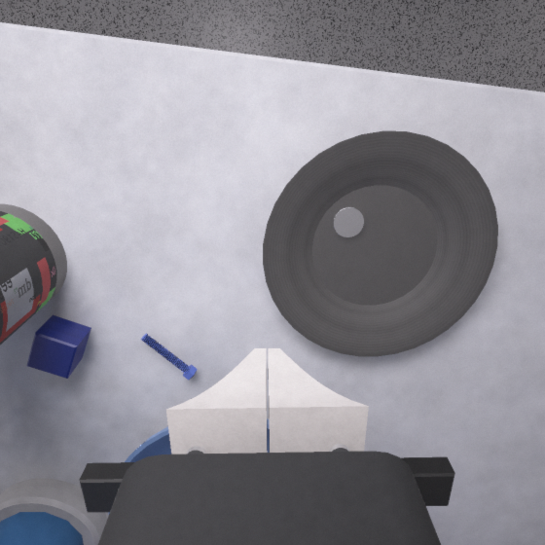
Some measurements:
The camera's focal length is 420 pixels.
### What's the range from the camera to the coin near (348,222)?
It's roughly 25.8 centimetres from the lens.

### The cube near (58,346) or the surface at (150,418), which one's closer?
The cube near (58,346) sits closer.

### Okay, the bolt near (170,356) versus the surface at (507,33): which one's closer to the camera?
Going with the bolt near (170,356).

